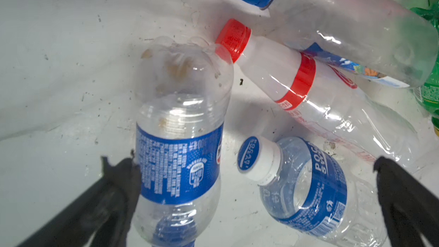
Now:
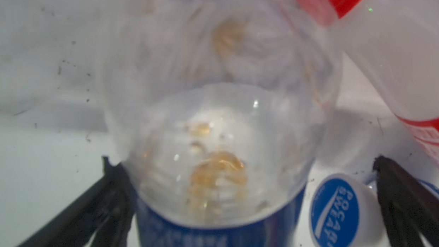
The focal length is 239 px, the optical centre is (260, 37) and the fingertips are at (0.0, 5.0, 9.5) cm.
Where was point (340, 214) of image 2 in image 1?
[251, 151]
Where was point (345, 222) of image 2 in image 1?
[253, 154]
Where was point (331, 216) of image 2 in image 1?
[247, 154]
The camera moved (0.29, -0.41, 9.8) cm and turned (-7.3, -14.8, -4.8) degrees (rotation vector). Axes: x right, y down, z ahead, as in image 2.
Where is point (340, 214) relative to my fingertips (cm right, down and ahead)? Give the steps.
In image 1: (251, 151)
Lens distortion: small
Without the rotation = (251, 151) rotated by (7.3, 14.8, 4.8) degrees = (304, 119)
Parallax in y = 119 − 214 = -95 px
Pixels from centre = 119 − 37 = 82 px
Depth = (focal length × move down − pixels from centre × move ahead) / parallax = (239 × (-0.41) − 82 × 9.8) / (-95) = (-97.99 − 803.6) / (-95) = -901.59 / (-95) = 9.5 cm
Right of the camera ≈ 3.2 cm
Down from the camera ≈ 6.6 cm
From the fingertips = (right, down, depth) − fingertips = (3.2, 6.6, 9.5) − (0.0, 5.0, 9.5) = (3.2, 1.6, 0.0) cm
Would closing now pinch that exact spot? maybe
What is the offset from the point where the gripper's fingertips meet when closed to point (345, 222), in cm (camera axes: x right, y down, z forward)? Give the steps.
In image 1: (253, 154)
Lens distortion: small
Without the rotation = (253, 154) rotated by (7.3, 14.8, 4.8) degrees = (306, 122)
Parallax in y = 122 − 222 = -100 px
Pixels from centre = 122 − 37 = 85 px
Depth = (focal length × move down − pixels from centre × move ahead) / parallax = (239 × (-0.41) − 85 × 9.8) / (-100) = (-97.99 − 833) / (-100) = -930.99 / (-100) = 9.3 cm
Right of the camera ≈ 3.3 cm
Down from the camera ≈ 6.8 cm
From the fingertips = (right, down, depth) − fingertips = (3.3, 6.8, 9.3) − (0.0, 5.0, 9.5) = (3.3, 1.8, -0.2) cm
Would closing now pinch that exact spot? maybe
